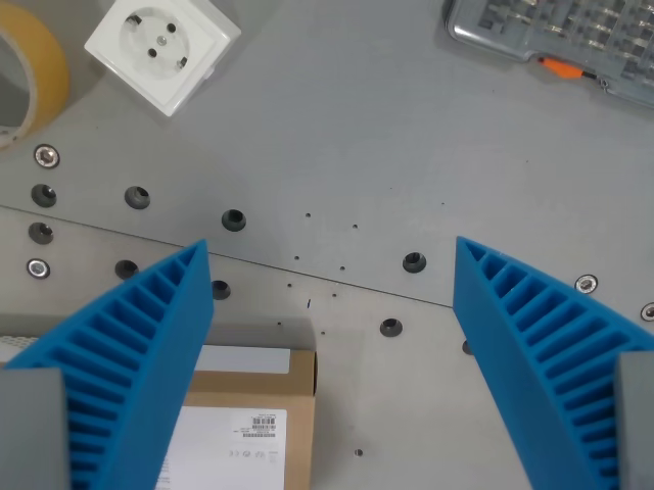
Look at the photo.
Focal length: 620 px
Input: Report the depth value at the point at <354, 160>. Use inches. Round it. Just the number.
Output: 17
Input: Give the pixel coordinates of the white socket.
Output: <161, 46>
